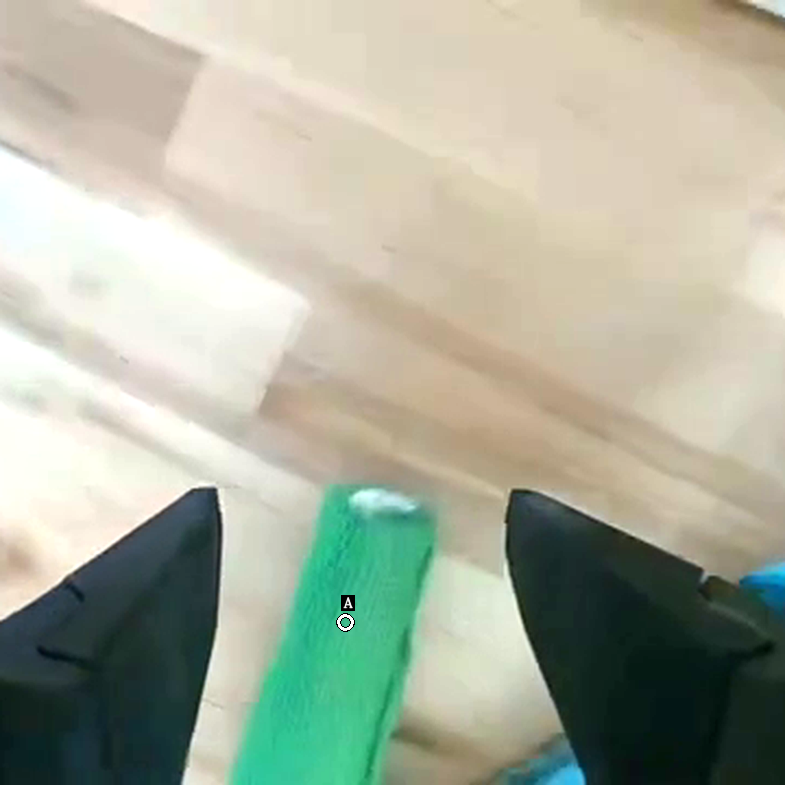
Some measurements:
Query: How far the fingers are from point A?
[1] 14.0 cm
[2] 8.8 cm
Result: [2]
